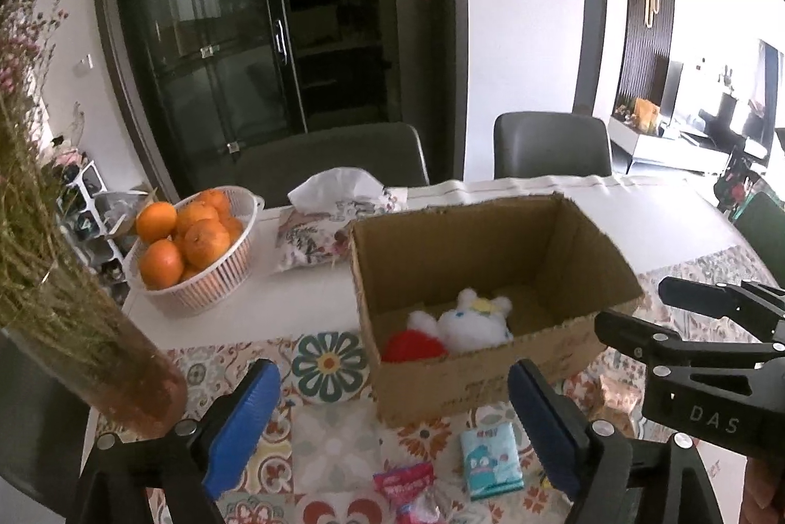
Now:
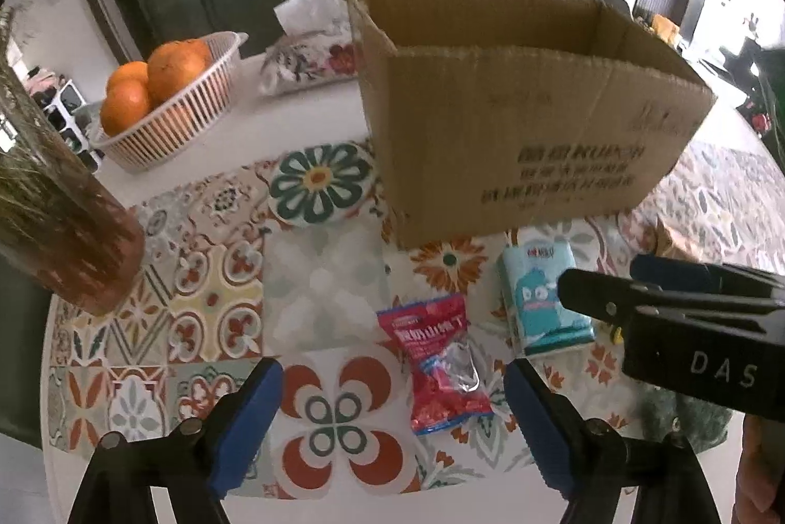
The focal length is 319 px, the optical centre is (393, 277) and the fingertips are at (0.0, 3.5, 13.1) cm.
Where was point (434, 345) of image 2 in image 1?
[410, 495]
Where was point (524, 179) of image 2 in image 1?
[472, 393]
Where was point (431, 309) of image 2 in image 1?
[408, 472]
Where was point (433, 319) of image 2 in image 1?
[410, 478]
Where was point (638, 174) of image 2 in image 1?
[572, 362]
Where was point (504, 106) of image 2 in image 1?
[450, 374]
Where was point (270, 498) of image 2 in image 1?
out of view
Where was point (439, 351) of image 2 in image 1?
[413, 499]
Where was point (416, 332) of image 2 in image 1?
[398, 487]
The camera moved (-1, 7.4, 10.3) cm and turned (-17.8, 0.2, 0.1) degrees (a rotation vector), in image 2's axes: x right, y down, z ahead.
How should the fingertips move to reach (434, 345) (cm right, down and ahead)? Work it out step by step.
Same point in image 1: (410, 495)
Lens distortion: too large to triangulate
Depth by eye ≈ 17.6 cm
Right of the camera = (x - centre x) × depth / focal length = (434 - 393) × 17.6 / 319 = 2.3 cm
Down from the camera = (y - centre y) × depth / focal length = (345 - 277) × 17.6 / 319 = 3.8 cm
From the fingertips = (right, down, depth) - fingertips = (2.3, 3.8, 17.6) - (0.0, 3.5, 13.1) = (2.3, 0.3, 4.5) cm
Would the fingertips close on that exact spot? no
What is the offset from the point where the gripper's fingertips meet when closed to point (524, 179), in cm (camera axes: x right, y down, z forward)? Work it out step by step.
Same point in image 1: (472, 393)
Lens distortion: too large to triangulate
Depth by eye ≈ 16.9 cm
Right of the camera ≈ 7.6 cm
Down from the camera ≈ -5.7 cm
From the fingertips = (right, down, depth) - fingertips = (7.6, -5.7, 16.9) - (0.0, 3.5, 13.1) = (7.6, -9.2, 3.8) cm
Would the fingertips close on that exact spot? no
